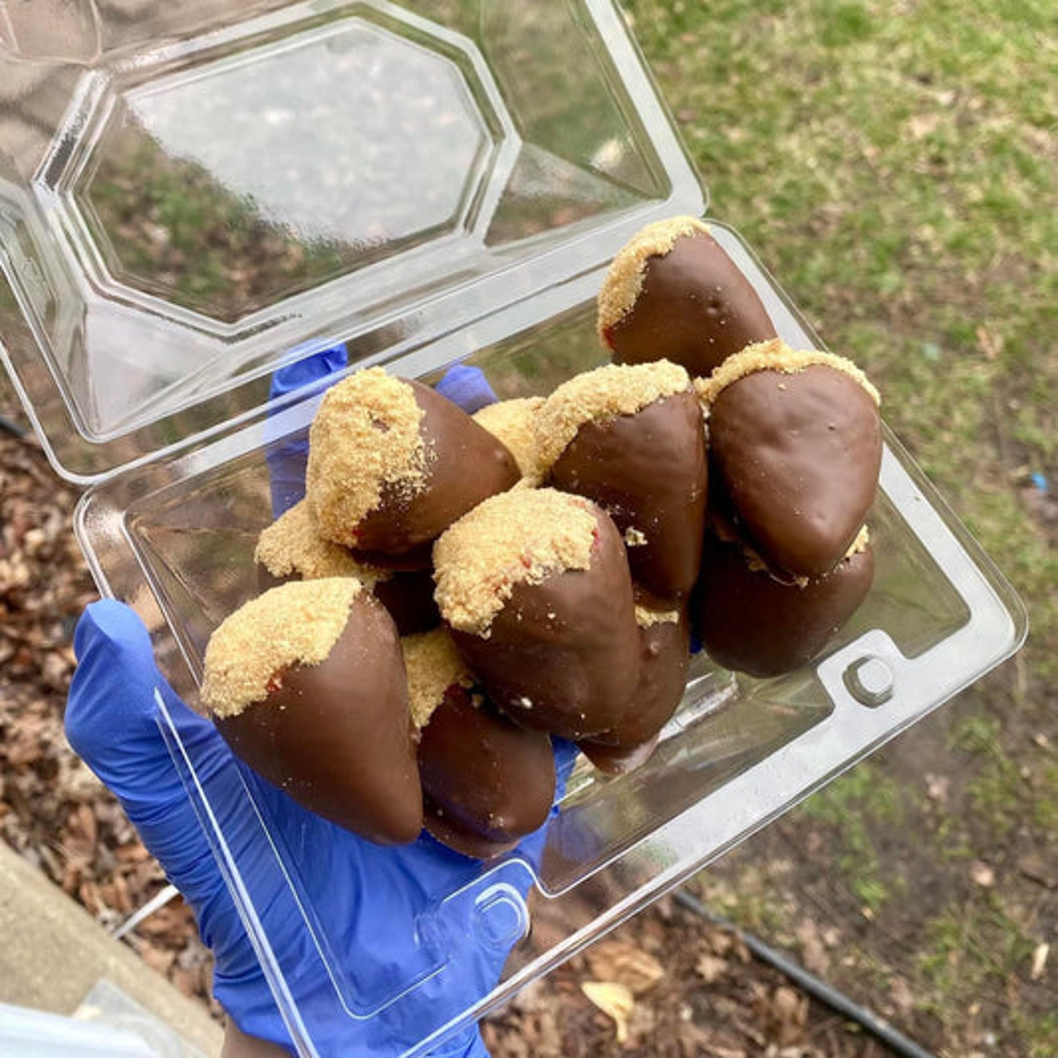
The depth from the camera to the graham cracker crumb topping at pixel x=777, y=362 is 31 cm.
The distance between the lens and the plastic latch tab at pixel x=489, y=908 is 34 cm.
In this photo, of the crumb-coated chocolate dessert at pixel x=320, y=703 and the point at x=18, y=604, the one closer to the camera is the crumb-coated chocolate dessert at pixel x=320, y=703.
